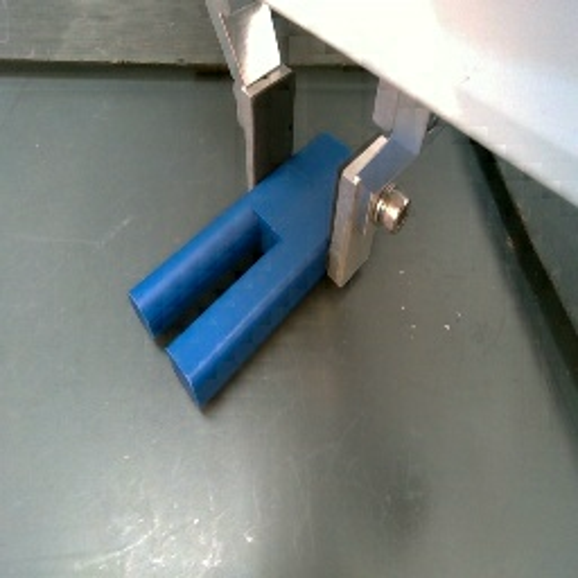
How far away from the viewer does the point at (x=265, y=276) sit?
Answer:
13.0cm
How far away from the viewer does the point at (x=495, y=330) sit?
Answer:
13.6cm
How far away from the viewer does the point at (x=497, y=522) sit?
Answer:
10.5cm
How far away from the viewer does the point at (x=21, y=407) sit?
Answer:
11.6cm
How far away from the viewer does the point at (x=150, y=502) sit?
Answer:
10.5cm
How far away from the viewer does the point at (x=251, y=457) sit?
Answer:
11.2cm
